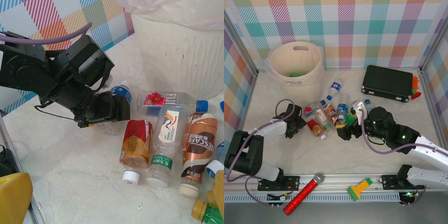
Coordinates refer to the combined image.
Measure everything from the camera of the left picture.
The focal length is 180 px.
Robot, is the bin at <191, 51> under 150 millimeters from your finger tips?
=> no
